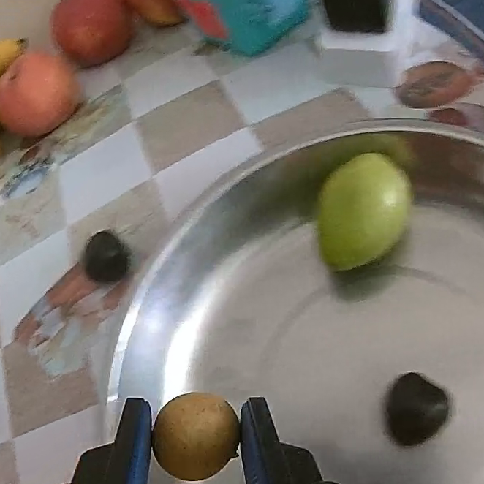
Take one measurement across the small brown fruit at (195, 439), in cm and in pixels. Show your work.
Real size: about 2.4 cm
Edge pixels: (195, 392), (195, 481)
Size in the image = 481 - 392 = 89 px
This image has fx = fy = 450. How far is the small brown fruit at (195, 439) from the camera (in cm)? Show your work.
Distance from the camera = focal length * real size / size in the image = 450 * 2.4 / 89 = 12.1 cm
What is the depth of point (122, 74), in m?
0.339
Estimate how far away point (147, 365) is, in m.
0.200
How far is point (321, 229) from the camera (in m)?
0.182
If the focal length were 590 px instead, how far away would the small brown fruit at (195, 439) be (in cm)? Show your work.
Distance from the camera = focal length * real size / size in the image = 590 * 2.4 / 89 = 15.9 cm
